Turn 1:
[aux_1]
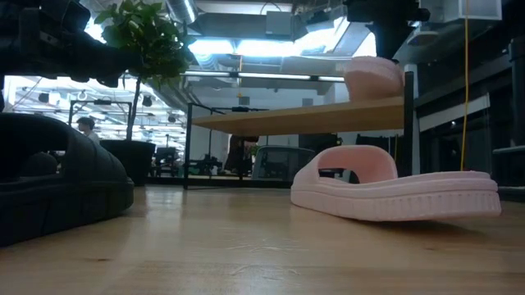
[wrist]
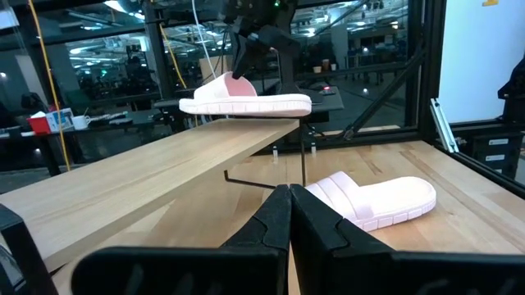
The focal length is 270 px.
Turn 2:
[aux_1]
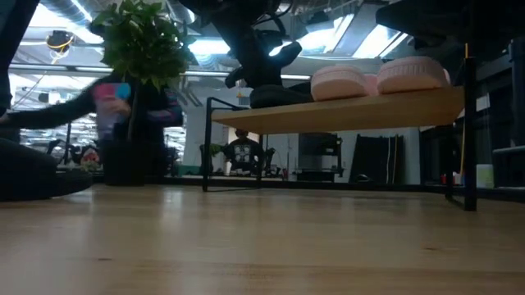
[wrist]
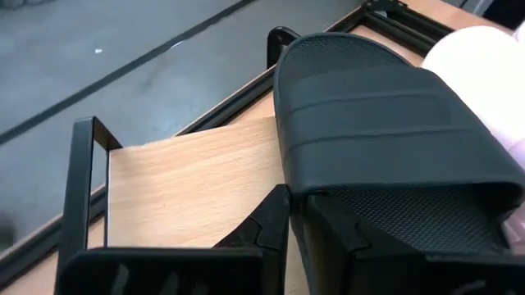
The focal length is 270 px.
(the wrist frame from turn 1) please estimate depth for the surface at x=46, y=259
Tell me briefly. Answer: Roughly 176 mm from the viewpoint.
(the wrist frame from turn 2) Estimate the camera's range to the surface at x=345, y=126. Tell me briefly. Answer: 116 mm.
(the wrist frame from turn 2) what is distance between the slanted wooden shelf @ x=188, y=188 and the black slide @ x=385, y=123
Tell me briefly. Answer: I'd say 111 mm.
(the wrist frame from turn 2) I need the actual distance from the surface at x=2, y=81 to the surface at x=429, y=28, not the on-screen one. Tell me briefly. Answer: Best guess: 2040 mm.
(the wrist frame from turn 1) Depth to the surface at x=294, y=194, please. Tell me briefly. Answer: The surface at x=294, y=194 sits about 92 mm away.
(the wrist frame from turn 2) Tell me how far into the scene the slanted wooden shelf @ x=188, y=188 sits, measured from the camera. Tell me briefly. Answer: 156 mm from the camera.
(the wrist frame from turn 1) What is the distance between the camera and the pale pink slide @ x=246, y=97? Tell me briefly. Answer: Maybe 450 mm.
